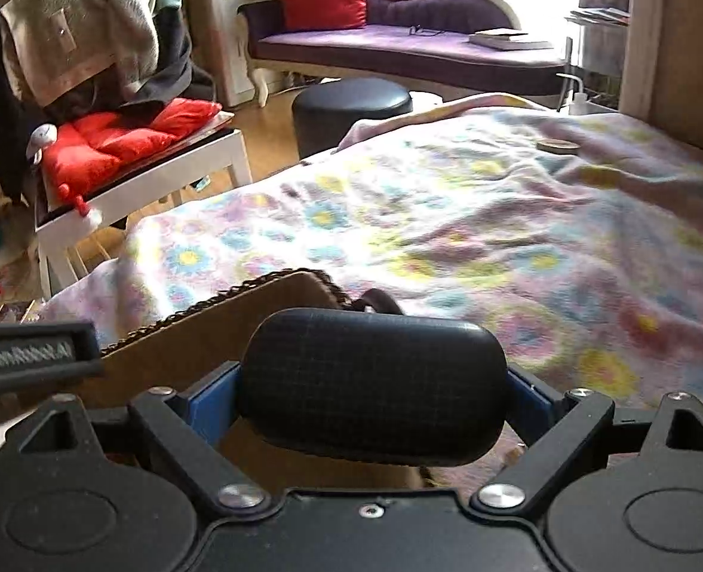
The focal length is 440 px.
Can you tell if the spot at pixel (675, 551) is closer to the camera than the spot at pixel (424, 6)? Reply YES or NO.
YES.
Find which of the spot at pixel (255, 62) and the spot at pixel (434, 13) lies farther from the camera.
spot at pixel (255, 62)
What's nearer the camera in this picture, the spot at pixel (449, 97) or the spot at pixel (645, 100)?
spot at pixel (645, 100)
Give me the depth of the spot at pixel (697, 189). In m, please.
0.47
